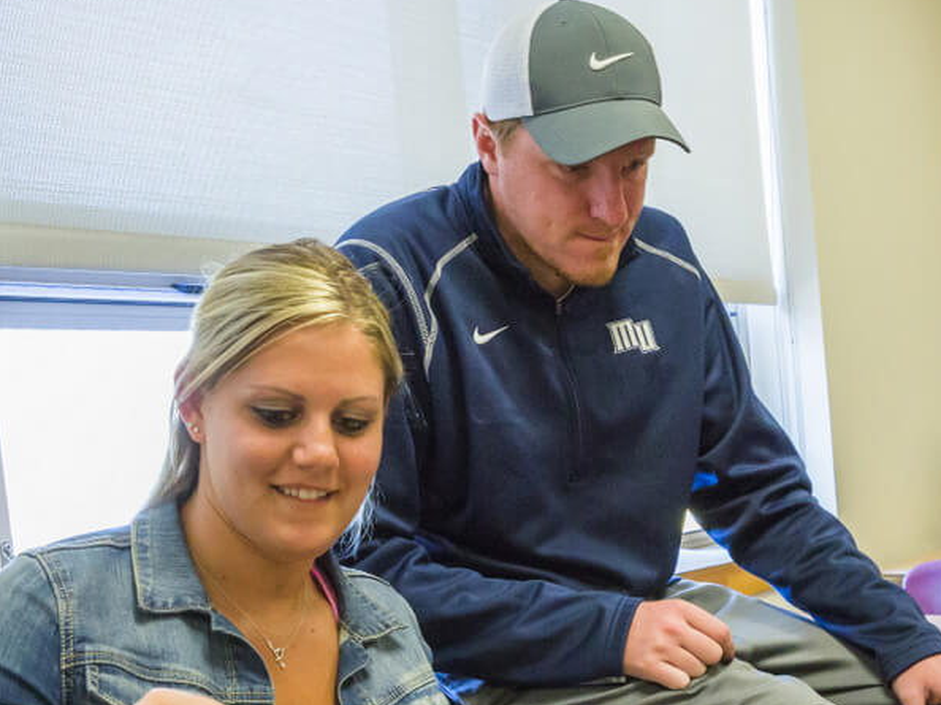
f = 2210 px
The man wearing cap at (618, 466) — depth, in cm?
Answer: 269.9 cm
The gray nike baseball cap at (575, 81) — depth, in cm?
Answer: 257.3 cm
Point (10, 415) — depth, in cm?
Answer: 289.9 cm
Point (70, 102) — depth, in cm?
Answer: 279.4 cm
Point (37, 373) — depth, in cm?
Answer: 294.4 cm
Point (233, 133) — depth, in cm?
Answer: 305.1 cm
